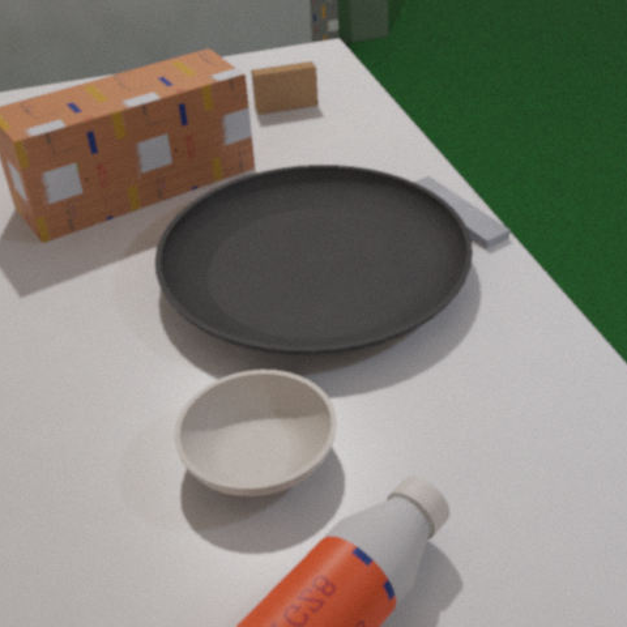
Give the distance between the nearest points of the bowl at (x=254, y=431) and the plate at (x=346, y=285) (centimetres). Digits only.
2
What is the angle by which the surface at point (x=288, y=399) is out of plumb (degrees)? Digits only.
40
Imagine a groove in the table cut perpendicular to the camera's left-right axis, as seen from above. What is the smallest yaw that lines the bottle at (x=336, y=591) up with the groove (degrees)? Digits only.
43
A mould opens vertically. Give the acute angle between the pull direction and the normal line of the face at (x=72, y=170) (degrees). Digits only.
90
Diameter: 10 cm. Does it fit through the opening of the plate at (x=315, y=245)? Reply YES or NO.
YES
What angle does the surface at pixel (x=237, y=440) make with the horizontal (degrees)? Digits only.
0
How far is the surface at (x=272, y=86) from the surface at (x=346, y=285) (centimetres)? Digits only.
27
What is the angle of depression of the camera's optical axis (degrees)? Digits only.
40
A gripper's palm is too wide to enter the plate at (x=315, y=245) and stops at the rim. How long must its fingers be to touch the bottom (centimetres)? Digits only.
2
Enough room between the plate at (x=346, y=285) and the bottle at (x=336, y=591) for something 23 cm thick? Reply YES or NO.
NO
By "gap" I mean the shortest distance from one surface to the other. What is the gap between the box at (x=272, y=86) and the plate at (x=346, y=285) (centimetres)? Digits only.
13
